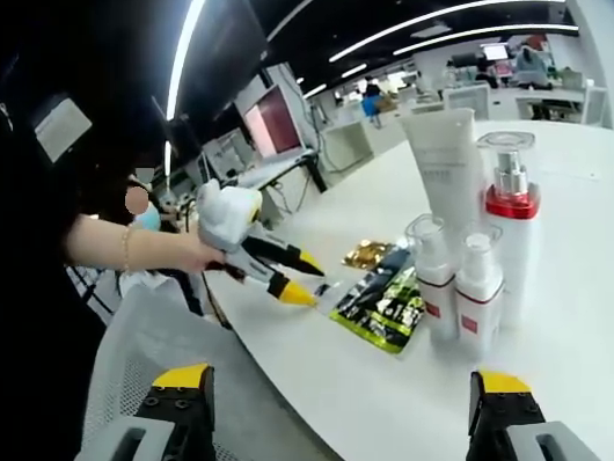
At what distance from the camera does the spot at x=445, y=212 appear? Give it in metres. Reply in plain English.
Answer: Along the camera's viewing axis, the spot at x=445, y=212 is 0.165 metres out.
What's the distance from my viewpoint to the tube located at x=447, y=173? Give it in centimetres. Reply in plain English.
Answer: The tube located at x=447, y=173 sits 14.7 centimetres from the camera.
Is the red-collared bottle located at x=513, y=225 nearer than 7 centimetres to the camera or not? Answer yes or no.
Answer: No
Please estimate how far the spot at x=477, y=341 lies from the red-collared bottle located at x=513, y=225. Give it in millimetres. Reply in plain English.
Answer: The distance of the spot at x=477, y=341 from the red-collared bottle located at x=513, y=225 is about 92 millimetres.
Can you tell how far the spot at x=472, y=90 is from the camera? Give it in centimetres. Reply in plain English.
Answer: The distance from the camera to the spot at x=472, y=90 is 128.3 centimetres.
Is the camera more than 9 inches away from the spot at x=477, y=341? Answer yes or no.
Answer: No
